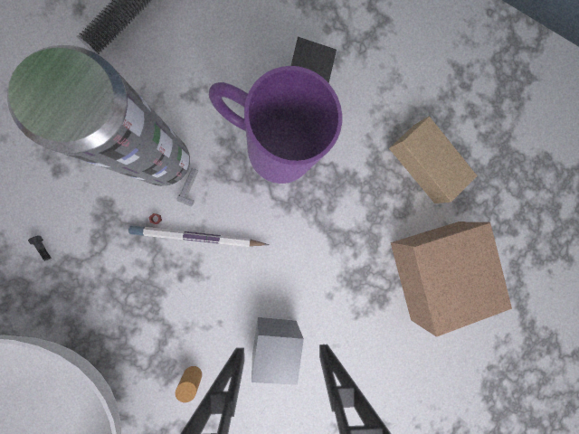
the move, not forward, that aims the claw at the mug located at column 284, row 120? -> right by 0.5 centimetres, up by 15.0 centimetres
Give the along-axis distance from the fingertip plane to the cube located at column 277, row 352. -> roughly 8.7 centimetres
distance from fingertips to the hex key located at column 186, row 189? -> roughly 18.2 centimetres
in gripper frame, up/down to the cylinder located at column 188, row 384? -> down by 9.7 centimetres
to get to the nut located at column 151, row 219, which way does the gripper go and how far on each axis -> left by 12.6 centimetres, up by 5.0 centimetres, forward by 13.1 centimetres
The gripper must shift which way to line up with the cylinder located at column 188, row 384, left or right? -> left
